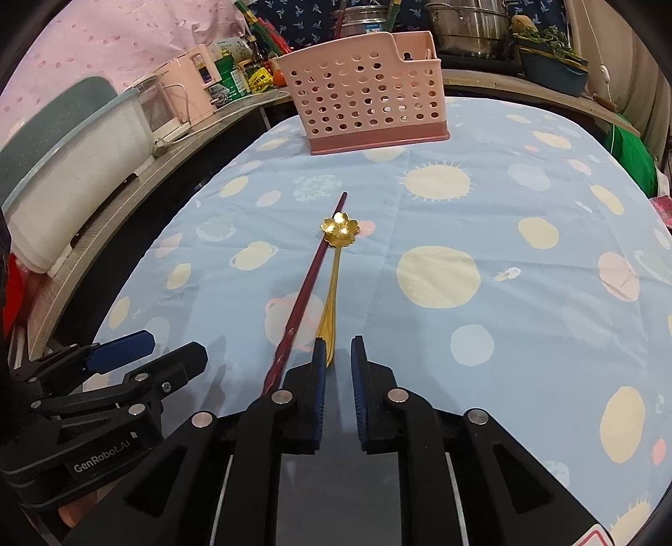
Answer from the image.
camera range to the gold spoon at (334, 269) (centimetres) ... 18.0
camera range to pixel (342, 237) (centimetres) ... 19.0
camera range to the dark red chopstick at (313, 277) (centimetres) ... 17.9
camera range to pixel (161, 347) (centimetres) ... 17.7
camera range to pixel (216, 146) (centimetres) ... 55.4
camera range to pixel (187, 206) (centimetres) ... 33.6
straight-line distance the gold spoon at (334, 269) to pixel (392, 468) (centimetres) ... 13.0
